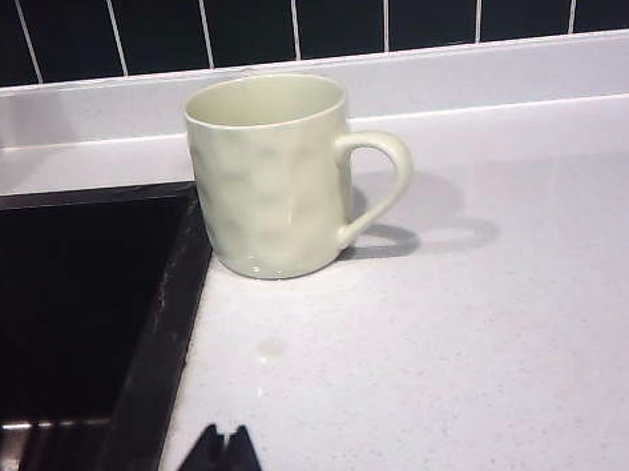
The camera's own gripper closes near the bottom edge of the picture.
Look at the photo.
Input: What's the approach distance from the fingertips to the mug at (265, 177) (cm)? Digits only.
Output: 20.1
